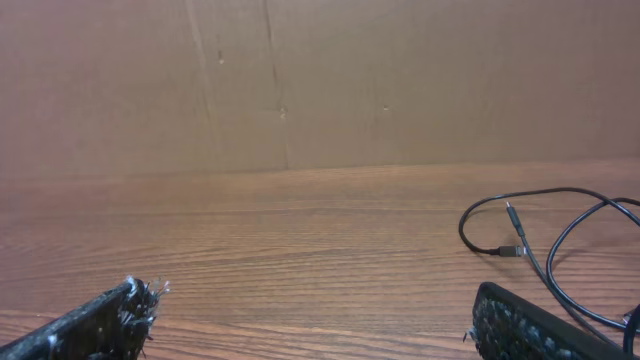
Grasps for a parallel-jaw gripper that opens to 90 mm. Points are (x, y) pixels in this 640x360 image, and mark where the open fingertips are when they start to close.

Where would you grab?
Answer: [[502, 232], [527, 230]]

